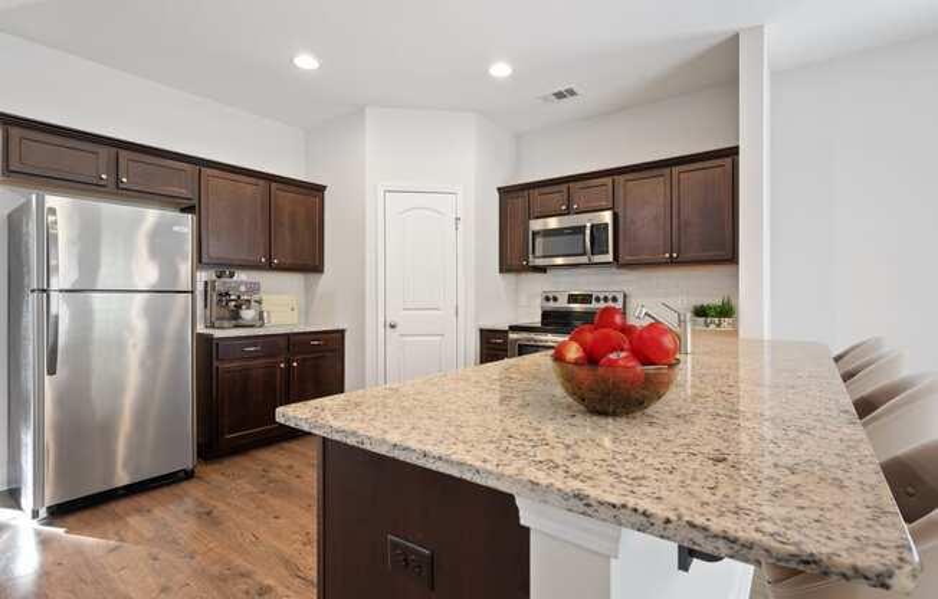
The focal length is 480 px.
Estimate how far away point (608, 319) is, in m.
1.078
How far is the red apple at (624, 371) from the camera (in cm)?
74.3
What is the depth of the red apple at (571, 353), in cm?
83.5
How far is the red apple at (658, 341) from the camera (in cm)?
88.5
